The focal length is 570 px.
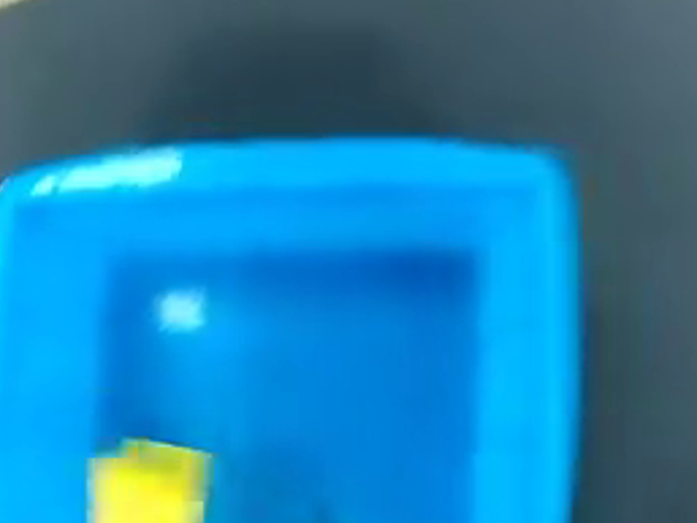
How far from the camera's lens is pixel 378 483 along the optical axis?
19.5 cm

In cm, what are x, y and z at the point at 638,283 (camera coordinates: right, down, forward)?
(11.8, 0.4, 21.2)

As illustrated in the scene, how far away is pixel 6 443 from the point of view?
0.15 meters

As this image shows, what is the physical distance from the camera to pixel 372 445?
0.20m

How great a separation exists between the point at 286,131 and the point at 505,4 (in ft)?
0.40

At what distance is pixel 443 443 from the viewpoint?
7.79 inches

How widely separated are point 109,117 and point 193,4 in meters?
0.07

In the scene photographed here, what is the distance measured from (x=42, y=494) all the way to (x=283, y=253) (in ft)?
0.41

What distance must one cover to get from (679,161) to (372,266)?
150 mm

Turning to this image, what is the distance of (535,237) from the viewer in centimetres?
15.2

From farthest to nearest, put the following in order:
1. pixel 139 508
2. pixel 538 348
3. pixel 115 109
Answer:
pixel 115 109, pixel 139 508, pixel 538 348

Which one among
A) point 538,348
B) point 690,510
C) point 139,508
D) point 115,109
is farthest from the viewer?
point 115,109

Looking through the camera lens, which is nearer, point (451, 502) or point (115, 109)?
point (451, 502)

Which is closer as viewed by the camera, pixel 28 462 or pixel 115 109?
pixel 28 462

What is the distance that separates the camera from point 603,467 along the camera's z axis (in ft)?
0.64

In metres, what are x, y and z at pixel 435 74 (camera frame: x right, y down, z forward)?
(0.037, -0.080, 0.232)

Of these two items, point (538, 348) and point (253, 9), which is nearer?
point (538, 348)

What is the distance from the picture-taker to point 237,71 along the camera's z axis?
23.5 centimetres

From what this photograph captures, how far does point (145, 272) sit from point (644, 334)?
0.20 m

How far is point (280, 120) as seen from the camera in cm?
23.0

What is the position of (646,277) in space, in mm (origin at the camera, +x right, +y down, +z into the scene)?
(122, 1, 213)

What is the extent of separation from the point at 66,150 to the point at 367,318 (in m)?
0.15

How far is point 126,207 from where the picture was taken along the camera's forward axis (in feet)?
0.55
